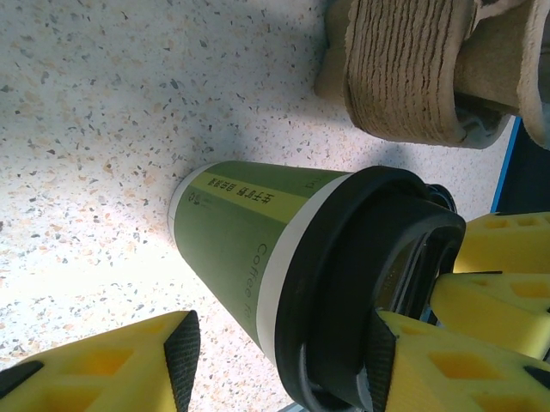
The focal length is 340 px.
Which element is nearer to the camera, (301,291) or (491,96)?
(301,291)

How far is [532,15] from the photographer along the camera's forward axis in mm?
111

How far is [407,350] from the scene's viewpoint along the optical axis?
0.067 m

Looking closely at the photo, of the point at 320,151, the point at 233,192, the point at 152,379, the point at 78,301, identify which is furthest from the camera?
the point at 320,151

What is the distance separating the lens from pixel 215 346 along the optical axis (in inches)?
8.87

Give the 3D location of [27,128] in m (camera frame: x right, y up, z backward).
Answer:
(-0.098, 0.031, -0.131)

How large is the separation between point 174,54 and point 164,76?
0.012 meters

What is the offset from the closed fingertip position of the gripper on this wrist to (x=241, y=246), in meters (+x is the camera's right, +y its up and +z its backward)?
(-0.012, 0.020, -0.020)

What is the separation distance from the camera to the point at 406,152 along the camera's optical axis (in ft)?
1.086

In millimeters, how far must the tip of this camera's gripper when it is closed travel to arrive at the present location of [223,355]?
161

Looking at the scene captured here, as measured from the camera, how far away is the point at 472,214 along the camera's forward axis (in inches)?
20.07

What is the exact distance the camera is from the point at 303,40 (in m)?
0.212

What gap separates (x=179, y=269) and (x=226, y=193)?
78 mm

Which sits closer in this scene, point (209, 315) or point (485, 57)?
point (485, 57)

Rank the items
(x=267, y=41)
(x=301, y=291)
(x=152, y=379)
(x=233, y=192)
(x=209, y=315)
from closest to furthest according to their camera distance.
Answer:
(x=152, y=379) → (x=301, y=291) → (x=233, y=192) → (x=267, y=41) → (x=209, y=315)

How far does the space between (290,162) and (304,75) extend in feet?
0.189

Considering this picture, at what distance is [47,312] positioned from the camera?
15.2 cm

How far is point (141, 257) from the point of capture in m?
0.175

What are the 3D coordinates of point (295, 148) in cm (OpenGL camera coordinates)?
(1.4, 3.9, -23.0)

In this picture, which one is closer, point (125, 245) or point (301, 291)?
point (301, 291)

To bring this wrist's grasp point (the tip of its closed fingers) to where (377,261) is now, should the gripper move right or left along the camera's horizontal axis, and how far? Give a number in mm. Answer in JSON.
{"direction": "right", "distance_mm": 26}

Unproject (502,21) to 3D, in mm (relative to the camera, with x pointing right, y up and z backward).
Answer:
(90, 73, -132)

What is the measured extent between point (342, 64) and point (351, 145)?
87 millimetres

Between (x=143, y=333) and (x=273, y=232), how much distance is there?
0.046 meters

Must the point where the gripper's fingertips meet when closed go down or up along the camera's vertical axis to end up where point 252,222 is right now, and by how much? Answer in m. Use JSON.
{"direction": "up", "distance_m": 0.028}

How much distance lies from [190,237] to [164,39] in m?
0.094

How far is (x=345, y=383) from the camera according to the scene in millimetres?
88
